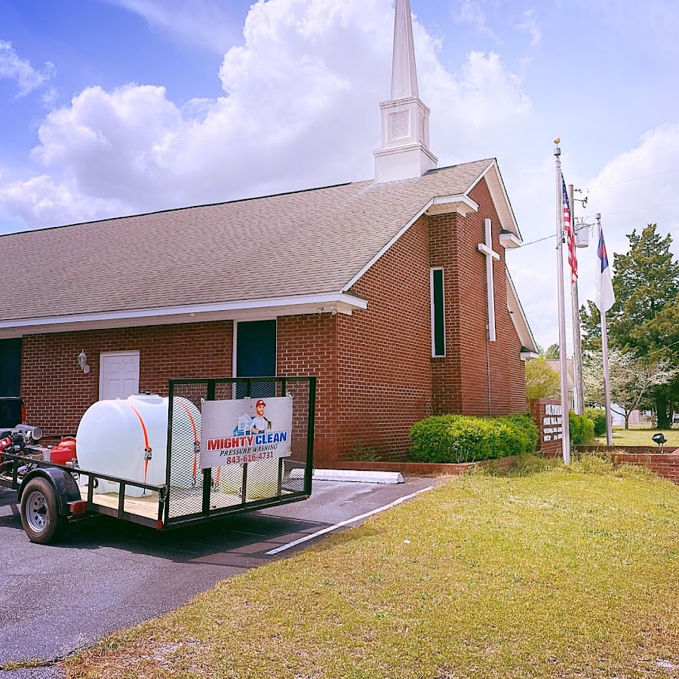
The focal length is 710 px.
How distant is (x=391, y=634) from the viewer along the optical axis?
4.90 meters

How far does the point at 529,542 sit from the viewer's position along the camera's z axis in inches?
296

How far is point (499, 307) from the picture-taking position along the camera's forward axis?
66.6ft

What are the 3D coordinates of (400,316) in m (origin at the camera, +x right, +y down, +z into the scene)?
(1.32, -0.50, 15.33)

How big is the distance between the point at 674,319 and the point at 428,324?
40.5m

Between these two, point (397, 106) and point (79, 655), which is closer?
point (79, 655)

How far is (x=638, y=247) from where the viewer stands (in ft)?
182

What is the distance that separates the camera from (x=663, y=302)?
53456 millimetres

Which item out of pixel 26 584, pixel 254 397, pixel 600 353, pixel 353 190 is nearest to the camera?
pixel 26 584

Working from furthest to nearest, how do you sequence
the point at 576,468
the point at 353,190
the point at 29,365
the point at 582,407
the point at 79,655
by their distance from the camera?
the point at 582,407 > the point at 353,190 > the point at 29,365 > the point at 576,468 > the point at 79,655

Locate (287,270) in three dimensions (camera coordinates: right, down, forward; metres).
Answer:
(-1.01, -1.33, 13.76)

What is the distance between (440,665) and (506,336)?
1709cm

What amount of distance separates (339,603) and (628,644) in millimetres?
2055

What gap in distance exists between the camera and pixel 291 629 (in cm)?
501

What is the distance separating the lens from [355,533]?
26.2ft

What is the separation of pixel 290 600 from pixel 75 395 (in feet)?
38.0

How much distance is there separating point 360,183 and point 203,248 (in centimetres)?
531

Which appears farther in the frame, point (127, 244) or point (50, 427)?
point (127, 244)

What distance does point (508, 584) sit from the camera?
19.8 ft

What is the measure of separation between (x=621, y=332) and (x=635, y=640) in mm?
51944

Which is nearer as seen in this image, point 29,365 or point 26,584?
point 26,584

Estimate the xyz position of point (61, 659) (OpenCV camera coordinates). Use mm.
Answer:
(-1780, 2050, 4628)

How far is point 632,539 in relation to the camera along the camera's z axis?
788 centimetres
